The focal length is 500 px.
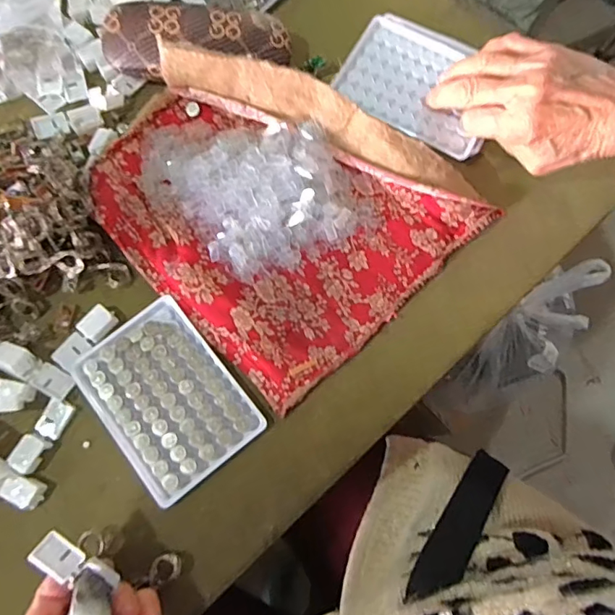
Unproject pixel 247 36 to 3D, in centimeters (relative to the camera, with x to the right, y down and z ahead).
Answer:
(-5.0, -22.7, 42.3)

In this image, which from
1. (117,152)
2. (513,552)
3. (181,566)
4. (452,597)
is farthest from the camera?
(117,152)

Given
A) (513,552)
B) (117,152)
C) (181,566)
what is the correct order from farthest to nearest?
(117,152)
(513,552)
(181,566)

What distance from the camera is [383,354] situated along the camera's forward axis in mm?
389

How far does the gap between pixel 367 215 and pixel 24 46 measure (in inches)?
13.09

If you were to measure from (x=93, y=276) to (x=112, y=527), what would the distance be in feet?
0.625

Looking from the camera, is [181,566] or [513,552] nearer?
[181,566]

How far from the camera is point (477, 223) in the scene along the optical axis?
0.401 metres

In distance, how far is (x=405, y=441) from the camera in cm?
48.2

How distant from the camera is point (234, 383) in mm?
377

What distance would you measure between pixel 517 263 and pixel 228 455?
27.1 cm

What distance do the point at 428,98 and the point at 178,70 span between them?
8.17 inches

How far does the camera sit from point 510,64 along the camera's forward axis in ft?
1.221

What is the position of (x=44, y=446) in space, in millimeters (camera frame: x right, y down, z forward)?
(-193, 102, 368)

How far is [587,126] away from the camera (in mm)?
357

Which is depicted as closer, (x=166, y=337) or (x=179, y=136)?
(x=166, y=337)

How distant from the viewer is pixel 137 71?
431mm

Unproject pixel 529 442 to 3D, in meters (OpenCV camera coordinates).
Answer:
(0.472, 0.287, 1.066)

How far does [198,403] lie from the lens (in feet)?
1.225

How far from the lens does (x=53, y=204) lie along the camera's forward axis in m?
0.368

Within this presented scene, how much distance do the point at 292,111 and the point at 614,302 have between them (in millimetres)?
1011

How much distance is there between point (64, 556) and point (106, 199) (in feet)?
0.834

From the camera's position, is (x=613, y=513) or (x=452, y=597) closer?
(x=452, y=597)
